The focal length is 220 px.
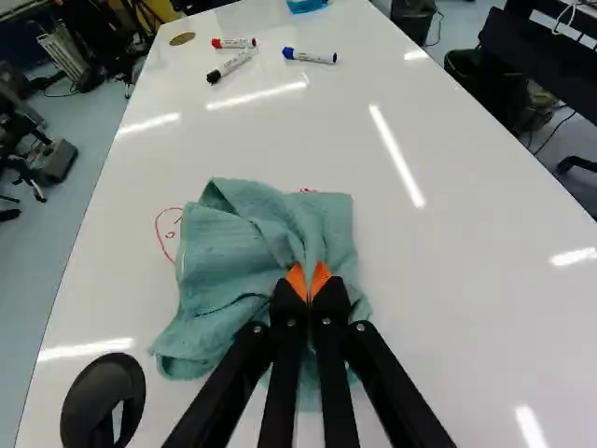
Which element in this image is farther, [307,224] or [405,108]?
[405,108]

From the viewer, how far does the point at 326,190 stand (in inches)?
10.80

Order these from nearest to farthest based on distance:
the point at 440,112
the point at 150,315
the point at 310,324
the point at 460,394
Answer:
the point at 310,324 → the point at 460,394 → the point at 150,315 → the point at 440,112

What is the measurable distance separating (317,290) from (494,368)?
0.494 feet

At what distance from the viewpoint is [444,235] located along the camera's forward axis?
0.742ft

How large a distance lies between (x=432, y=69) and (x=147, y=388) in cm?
56.5

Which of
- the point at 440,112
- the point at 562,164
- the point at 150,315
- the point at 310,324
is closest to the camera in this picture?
the point at 310,324

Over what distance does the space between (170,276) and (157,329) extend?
0.054 meters

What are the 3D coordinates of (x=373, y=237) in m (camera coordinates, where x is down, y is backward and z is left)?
(0.005, -0.236, -0.069)

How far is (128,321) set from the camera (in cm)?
21.7

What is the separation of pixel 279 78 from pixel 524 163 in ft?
1.341

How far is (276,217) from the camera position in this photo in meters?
0.212

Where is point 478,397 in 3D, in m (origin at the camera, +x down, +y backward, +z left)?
(0.120, -0.159, -0.123)

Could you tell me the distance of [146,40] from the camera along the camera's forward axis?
1.890m

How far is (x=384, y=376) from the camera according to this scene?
0.097m

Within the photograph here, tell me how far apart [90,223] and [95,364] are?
0.631 ft

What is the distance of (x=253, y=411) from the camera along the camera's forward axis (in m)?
0.169

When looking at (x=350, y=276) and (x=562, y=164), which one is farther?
(x=562, y=164)

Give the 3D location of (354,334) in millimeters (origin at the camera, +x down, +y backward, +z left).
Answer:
(56, -122, -25)

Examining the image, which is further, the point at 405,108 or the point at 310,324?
the point at 405,108

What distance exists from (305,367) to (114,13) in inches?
158.93

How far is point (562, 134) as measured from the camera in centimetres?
122.5

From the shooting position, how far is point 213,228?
191mm
